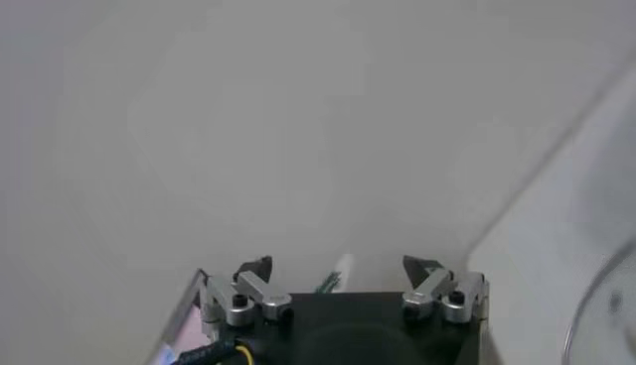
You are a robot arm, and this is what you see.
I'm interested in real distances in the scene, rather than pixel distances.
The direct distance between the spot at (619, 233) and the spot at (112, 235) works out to 102.0 cm.
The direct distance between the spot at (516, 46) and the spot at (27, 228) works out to 124.1 cm.
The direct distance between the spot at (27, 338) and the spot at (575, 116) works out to 157.7 cm.
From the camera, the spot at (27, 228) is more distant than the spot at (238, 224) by 11.9 cm.
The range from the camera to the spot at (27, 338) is 104.5 cm.
